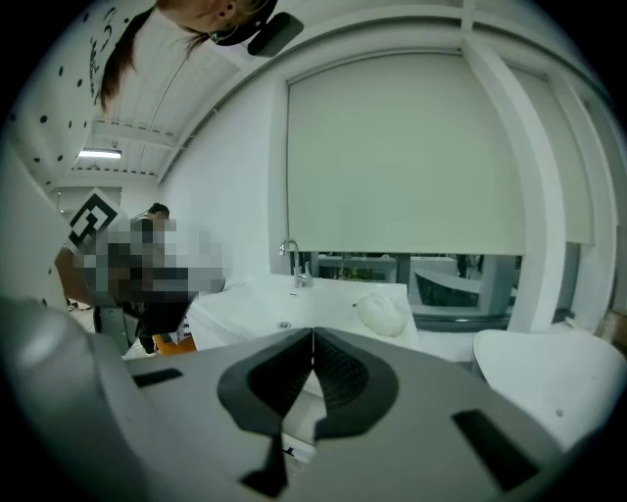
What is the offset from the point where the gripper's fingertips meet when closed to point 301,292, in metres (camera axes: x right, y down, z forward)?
(-0.059, 0.147, 0.574)

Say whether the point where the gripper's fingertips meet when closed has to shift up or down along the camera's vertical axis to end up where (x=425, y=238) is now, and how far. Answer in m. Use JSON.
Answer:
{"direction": "up", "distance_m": 0.115}

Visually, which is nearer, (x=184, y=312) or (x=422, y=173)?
(x=184, y=312)

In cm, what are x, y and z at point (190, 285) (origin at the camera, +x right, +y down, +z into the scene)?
(-13.0, 3.7, 12.5)

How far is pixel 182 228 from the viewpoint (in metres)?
1.688

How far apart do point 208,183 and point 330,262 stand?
1.483 meters

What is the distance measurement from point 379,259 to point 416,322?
1.844 ft

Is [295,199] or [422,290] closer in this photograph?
[295,199]

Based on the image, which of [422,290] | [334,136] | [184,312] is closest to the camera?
[184,312]

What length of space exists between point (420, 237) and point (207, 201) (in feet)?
5.929

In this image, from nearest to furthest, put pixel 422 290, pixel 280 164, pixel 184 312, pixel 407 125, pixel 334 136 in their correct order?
pixel 184 312 < pixel 407 125 < pixel 334 136 < pixel 280 164 < pixel 422 290

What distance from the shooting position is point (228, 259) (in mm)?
1128

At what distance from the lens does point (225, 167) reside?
1080mm

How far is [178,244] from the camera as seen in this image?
72.09 inches

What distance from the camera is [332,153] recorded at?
841 mm

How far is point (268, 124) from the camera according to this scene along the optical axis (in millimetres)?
877

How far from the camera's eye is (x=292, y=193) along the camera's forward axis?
1006mm

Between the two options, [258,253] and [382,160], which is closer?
[382,160]

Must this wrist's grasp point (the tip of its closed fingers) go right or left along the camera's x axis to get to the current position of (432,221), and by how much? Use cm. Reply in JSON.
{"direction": "right", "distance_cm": 61.5}

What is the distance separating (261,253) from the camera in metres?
0.947

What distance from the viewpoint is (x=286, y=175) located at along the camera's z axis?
1.017 meters

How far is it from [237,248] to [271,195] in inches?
18.89

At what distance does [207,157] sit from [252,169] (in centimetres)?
93.7

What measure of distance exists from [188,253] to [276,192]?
159.1 centimetres

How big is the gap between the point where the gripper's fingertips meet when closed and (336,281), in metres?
0.637

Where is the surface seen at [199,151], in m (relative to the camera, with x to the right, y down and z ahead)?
(-1.474, -1.263, 1.377)

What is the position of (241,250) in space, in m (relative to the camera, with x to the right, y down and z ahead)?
(-0.553, 0.000, 1.038)
